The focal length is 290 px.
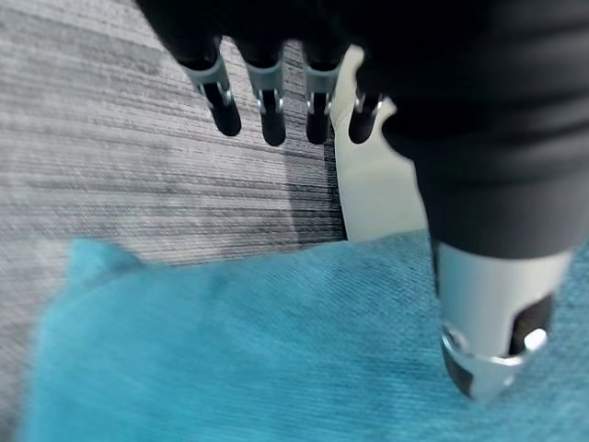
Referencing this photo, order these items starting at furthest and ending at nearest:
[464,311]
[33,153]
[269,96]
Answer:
[33,153]
[269,96]
[464,311]

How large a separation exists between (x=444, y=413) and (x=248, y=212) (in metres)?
0.480

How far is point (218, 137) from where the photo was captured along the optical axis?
502 mm

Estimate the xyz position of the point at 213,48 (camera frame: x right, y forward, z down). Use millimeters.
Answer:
(-29, 95, -62)

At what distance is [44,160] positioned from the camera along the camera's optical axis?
0.374 metres

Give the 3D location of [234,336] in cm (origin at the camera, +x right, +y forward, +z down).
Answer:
(-3.4, 14.9, 5.1)

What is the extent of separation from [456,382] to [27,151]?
0.505 m

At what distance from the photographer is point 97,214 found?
0.409 meters

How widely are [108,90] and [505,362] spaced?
530 millimetres

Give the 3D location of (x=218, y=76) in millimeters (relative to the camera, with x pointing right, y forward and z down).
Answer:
(-37, 129, -72)

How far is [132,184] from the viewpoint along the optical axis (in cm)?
43.4

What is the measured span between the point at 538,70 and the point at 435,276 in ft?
0.160

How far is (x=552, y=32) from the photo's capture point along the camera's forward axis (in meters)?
0.040

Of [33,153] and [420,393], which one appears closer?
[420,393]

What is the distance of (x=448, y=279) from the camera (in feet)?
0.231

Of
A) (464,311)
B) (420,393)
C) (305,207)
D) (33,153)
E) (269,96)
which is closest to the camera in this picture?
(464,311)

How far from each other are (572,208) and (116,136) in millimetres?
507

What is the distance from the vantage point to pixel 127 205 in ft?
1.414

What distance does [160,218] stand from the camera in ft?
1.501

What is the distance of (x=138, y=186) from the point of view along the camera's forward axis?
43.9 centimetres

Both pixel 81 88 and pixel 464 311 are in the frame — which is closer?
pixel 464 311

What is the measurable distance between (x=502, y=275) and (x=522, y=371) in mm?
54

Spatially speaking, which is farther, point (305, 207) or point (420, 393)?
point (305, 207)
